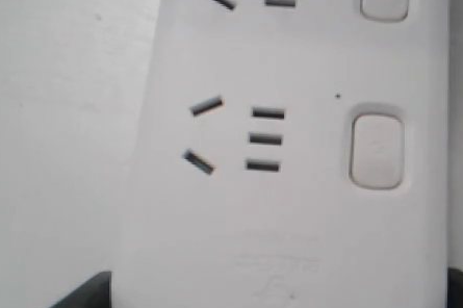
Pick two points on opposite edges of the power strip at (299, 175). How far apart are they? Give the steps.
Physical size ≈ 7.2 cm
Endpoints: (132, 174), (446, 176)
Apparent size = √((446 − 132)² + (176 − 174)²) = 314 px
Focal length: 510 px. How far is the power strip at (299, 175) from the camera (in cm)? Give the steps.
Distance from the camera = focal length × physical size ÷ apparent size = 510 × 7.2 ÷ 314 = 11.7 cm
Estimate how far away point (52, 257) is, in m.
0.138
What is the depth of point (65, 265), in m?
0.137
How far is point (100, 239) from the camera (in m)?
0.139
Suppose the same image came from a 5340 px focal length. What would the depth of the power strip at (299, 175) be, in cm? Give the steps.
Distance from the camera = focal length × physical size ÷ apparent size = 5340 × 7.2 ÷ 314 = 122.4 cm
